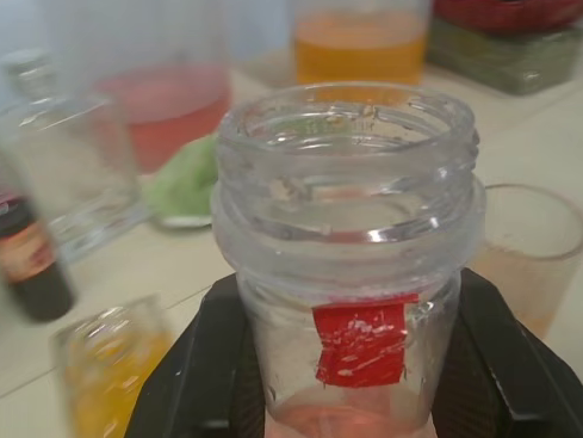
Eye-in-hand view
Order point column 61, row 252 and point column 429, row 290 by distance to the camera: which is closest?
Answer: point column 429, row 290
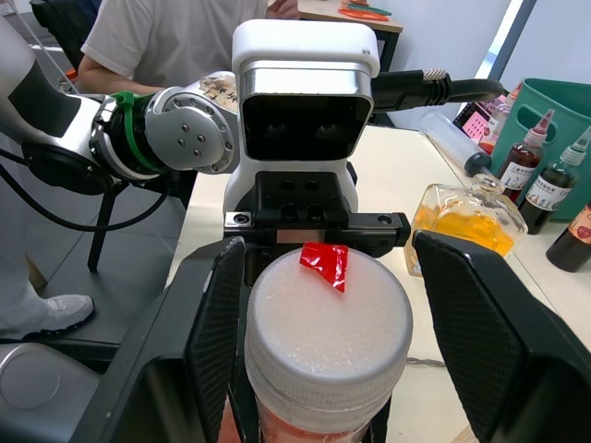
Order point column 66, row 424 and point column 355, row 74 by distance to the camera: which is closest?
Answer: point column 355, row 74
